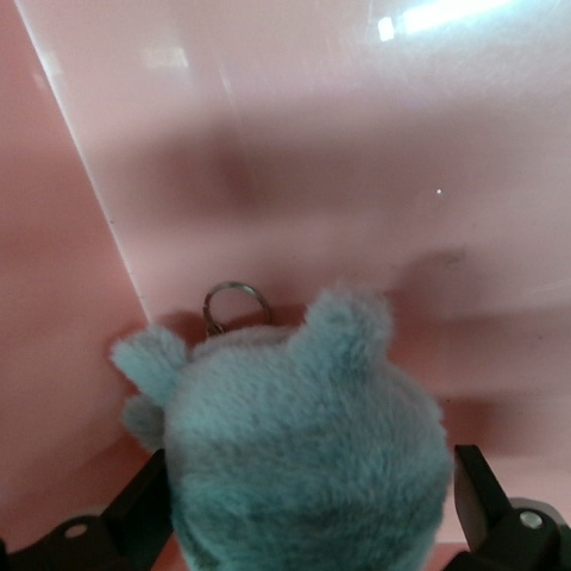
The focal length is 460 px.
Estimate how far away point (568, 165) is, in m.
0.128
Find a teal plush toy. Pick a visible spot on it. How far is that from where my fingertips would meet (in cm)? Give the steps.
Where the fingertips would meet: at (318, 455), depth ≈ 16.4 cm
Teal plush toy: at (305, 458), depth ≈ 11.1 cm
Forward = object depth - fingertip depth = 11.1 - 16.4 = -5.3 cm
Right of the fingertips ≈ 0.0 cm
Down from the fingertips ≈ -1.8 cm
Distance = sqrt(forward^2 + right^2 + down^2) = sqrt((-5.3)^2 + 0.0^2 + (-1.8)^2) = 5.6 cm
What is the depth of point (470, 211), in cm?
13.7
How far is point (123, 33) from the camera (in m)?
0.131
